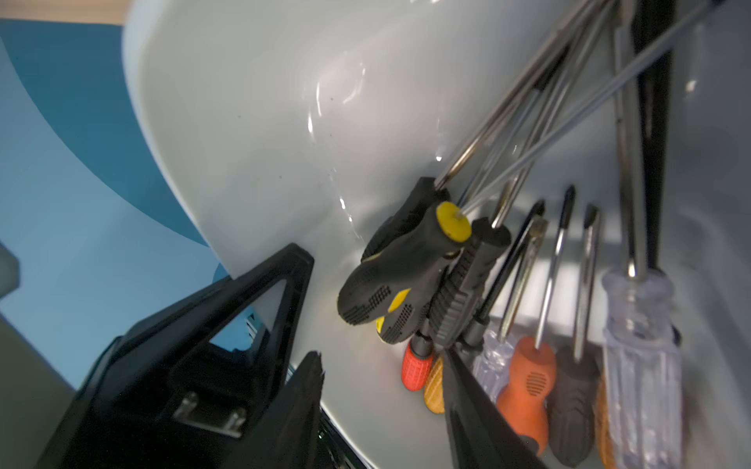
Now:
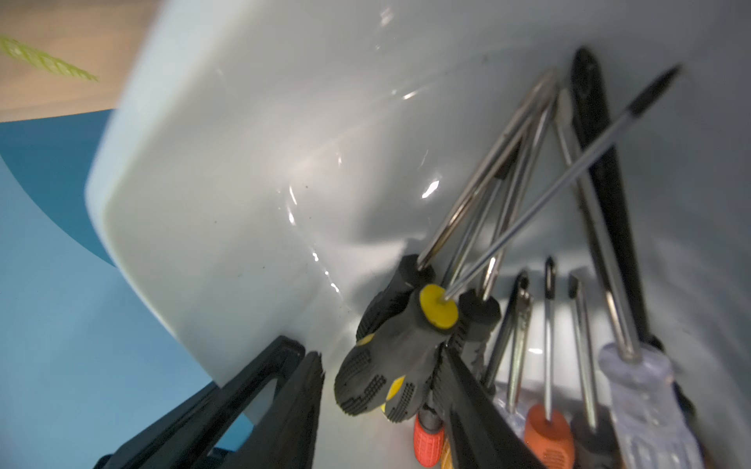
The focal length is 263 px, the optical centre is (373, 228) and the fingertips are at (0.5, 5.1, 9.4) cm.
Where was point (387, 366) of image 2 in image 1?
[394, 277]
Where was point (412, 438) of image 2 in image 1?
[402, 364]
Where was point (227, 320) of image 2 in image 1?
[247, 218]
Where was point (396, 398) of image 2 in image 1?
[395, 315]
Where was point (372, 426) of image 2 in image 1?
[368, 343]
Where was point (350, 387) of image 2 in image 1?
[355, 296]
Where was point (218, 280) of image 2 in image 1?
[243, 177]
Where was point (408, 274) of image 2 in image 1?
[425, 193]
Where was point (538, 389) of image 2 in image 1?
[530, 324]
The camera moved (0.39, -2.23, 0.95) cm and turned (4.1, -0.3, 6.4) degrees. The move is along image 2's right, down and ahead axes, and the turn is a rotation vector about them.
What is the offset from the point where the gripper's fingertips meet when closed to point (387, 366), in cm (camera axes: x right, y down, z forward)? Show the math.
Match in image 1: (394, 277)
Lens distortion: small, but non-square pixels can throw off triangulation
Depth ≈ 10.1 cm
Right of the camera ≈ 0.5 cm
Down from the camera ≈ 4.9 cm
Offset = (right, down, depth) - fingertips = (0.5, 4.9, 10.1) - (0.5, 5.1, 9.4) = (0.0, -0.2, 0.7) cm
Between the fingers? maybe
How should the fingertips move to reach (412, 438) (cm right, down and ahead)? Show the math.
Match in image 1: (402, 364)
Lens distortion: small, but non-square pixels can throw off triangulation
Depth ≈ 16.8 cm
Right of the camera ≈ 2.5 cm
Down from the camera ≈ 12.6 cm
Offset = (right, down, depth) - fingertips = (2.5, 12.6, 16.8) - (0.5, 5.1, 9.4) = (2.0, 7.5, 7.4) cm
Between the fingers? no
